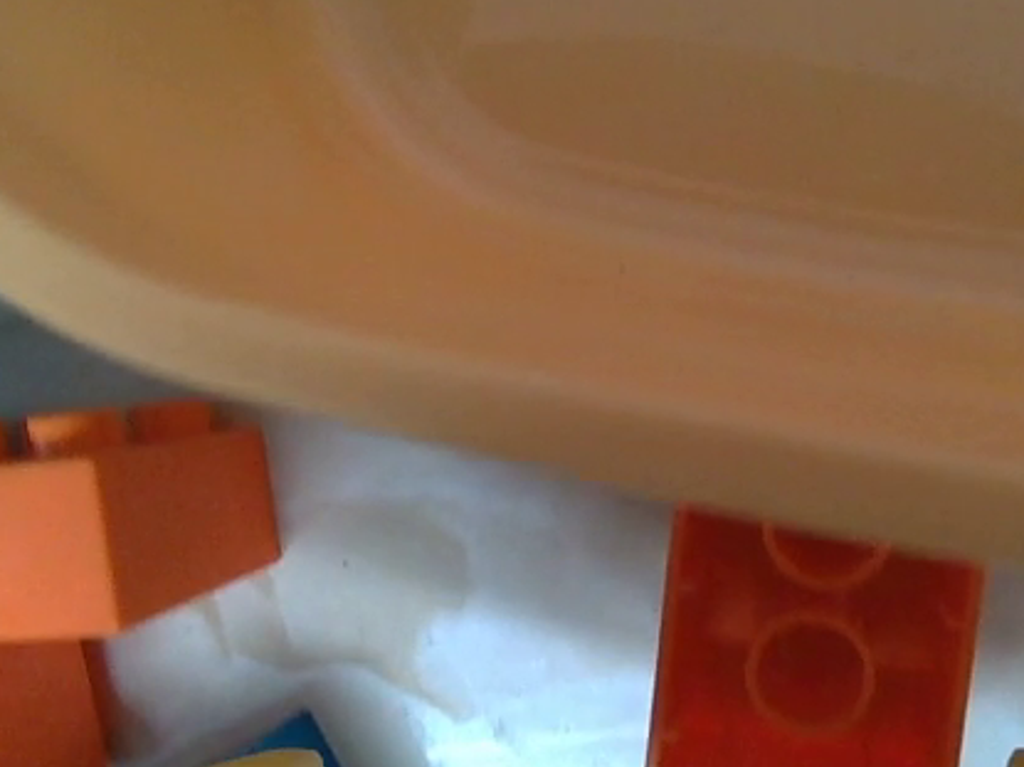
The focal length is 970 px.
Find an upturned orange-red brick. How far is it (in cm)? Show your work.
Location: (813, 674)
Opposite edges: (660, 652), (967, 703)
Size in pixels = sqrt((967 - 660)^2 + (703 - 652)^2) = 311 px
Physical size ≈ 3.1 cm
Distance = focal length * physical size / size in pixels = 970 * 3.1 / 311 = 9.7 cm
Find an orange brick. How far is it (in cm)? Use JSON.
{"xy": [67, 533], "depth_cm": 10.0}
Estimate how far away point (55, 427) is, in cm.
10.3
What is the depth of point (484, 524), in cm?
12.6
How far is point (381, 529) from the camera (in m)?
0.129
